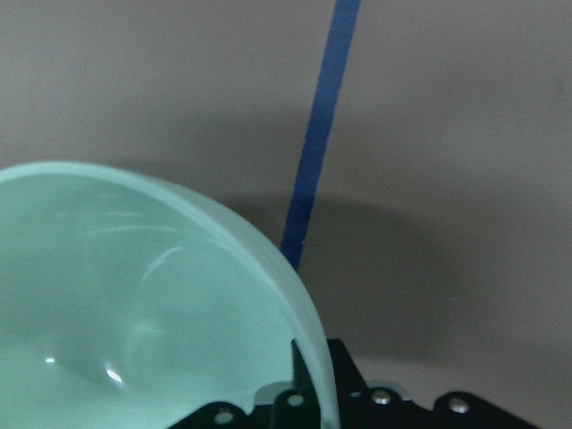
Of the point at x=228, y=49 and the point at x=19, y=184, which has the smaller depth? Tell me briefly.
Pretty sure it's the point at x=19, y=184.
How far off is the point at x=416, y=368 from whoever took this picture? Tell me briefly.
Roughly 0.18 metres from the viewpoint.
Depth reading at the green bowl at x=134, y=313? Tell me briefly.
Roughly 0.19 metres from the viewpoint.
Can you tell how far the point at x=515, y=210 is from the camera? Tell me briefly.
About 0.17 metres.
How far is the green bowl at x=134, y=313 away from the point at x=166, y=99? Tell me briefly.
Roughly 0.10 metres.
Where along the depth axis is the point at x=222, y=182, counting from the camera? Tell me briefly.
The point at x=222, y=182 sits about 0.18 metres away.
